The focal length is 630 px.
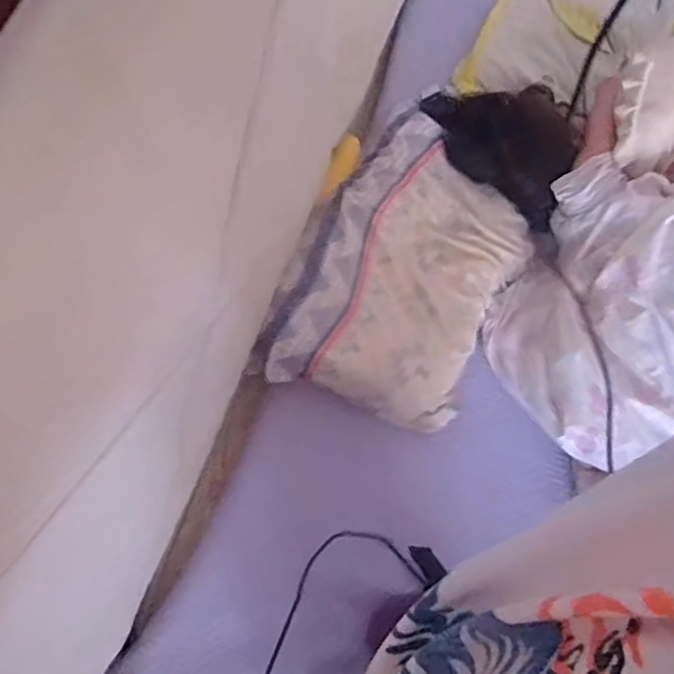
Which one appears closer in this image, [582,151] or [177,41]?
[177,41]

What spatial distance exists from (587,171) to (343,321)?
18.39 inches

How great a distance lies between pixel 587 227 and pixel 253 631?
2.764 ft

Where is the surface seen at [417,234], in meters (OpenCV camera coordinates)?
(0.141, -0.178, 1.095)

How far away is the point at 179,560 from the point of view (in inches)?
39.54

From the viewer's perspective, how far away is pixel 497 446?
3.504 feet

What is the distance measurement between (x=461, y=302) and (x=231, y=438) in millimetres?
445

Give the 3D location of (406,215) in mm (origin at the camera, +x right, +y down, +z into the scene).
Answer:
(120, -208, 1085)

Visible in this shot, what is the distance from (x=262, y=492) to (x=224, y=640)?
23.1 cm

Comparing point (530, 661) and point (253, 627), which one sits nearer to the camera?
point (530, 661)

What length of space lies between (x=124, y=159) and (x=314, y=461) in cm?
68.4

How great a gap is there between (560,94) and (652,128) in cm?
29.7

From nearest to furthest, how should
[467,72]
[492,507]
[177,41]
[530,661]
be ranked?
[530,661]
[177,41]
[492,507]
[467,72]

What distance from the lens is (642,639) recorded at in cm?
23.8

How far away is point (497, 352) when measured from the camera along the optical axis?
3.557ft

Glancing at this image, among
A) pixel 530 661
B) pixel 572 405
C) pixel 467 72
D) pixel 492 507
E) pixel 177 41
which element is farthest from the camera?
pixel 467 72

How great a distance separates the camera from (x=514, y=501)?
41.34 inches

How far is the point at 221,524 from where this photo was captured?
1.033 meters

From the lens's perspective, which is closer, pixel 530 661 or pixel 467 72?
pixel 530 661

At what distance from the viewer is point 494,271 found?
1081 mm

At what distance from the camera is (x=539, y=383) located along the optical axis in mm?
1035

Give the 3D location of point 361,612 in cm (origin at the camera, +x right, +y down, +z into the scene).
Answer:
(4.0, 44.2, 101.1)

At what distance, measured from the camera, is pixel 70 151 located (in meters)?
0.438
